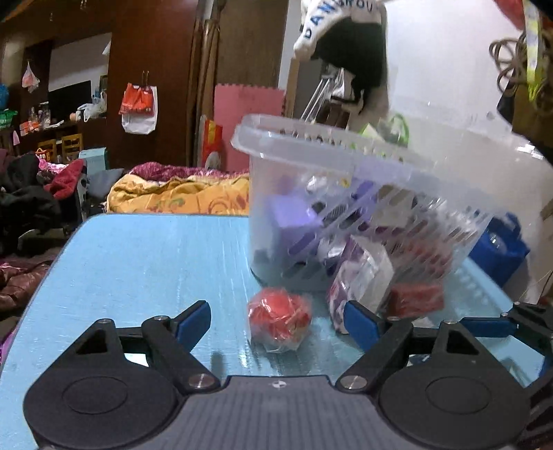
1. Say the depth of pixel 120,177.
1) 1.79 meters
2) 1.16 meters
2)
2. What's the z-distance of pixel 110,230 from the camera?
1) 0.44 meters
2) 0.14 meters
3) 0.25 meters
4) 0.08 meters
3)
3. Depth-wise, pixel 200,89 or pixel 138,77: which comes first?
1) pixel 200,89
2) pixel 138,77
2)
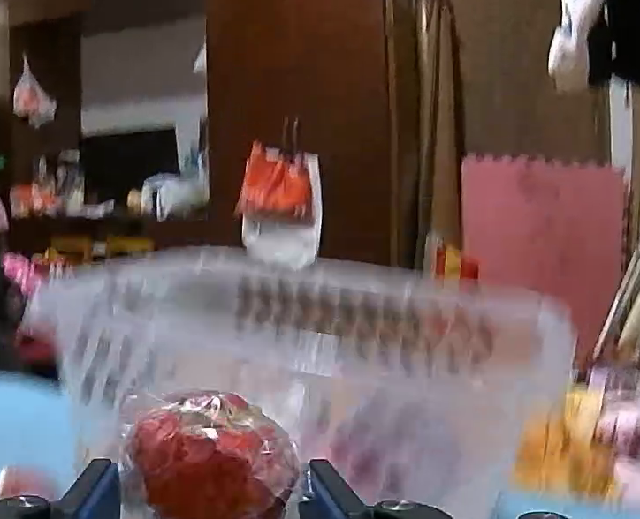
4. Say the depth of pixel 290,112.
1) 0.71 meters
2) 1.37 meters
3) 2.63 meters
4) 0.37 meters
3)
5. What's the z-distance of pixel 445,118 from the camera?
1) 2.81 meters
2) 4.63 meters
1)
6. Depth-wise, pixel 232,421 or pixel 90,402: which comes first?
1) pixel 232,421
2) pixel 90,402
1)
